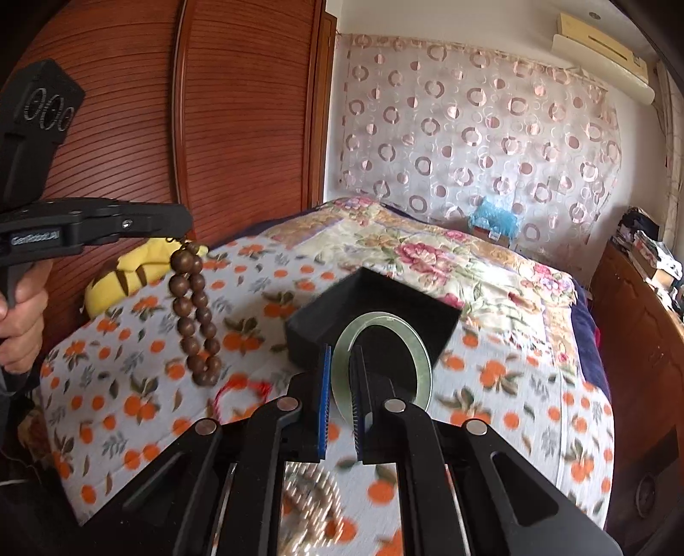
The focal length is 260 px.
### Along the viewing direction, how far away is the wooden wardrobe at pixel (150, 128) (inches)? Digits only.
21.9

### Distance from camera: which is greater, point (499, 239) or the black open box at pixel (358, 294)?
point (499, 239)

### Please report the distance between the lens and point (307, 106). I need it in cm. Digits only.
105.7

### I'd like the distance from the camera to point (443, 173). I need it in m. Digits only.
1.747

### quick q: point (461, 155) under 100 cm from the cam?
no

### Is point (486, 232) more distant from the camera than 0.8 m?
yes

